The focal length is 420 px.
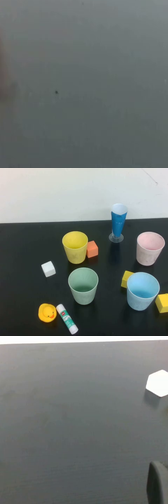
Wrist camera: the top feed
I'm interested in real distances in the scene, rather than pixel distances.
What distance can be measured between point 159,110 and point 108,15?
138 mm

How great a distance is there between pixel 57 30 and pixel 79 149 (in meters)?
0.145

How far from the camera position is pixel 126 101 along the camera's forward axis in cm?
30.5

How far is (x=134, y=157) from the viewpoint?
260mm

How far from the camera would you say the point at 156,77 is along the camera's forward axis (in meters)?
0.335

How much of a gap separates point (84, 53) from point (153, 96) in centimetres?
7.2

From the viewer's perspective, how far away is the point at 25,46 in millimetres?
348

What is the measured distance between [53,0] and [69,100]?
150 mm

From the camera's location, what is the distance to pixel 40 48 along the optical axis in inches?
13.71

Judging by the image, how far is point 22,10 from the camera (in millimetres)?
393

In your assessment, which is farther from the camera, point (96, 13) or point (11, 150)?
point (96, 13)

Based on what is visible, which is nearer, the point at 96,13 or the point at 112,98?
the point at 112,98

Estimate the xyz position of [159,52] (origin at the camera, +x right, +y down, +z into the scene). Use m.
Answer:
(0.065, -0.028, 0.367)

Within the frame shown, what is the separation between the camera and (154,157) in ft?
0.859

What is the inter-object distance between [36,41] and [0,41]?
29 mm

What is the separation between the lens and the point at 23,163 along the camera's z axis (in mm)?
246

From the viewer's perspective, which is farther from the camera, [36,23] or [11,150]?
[36,23]

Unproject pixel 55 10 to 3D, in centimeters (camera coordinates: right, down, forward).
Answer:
(-2.6, -6.8, 40.1)

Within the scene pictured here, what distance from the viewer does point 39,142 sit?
261mm

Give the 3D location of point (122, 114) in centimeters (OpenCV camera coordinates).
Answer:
(2.7, 2.1, 29.3)

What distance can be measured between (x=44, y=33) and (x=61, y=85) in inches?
2.89
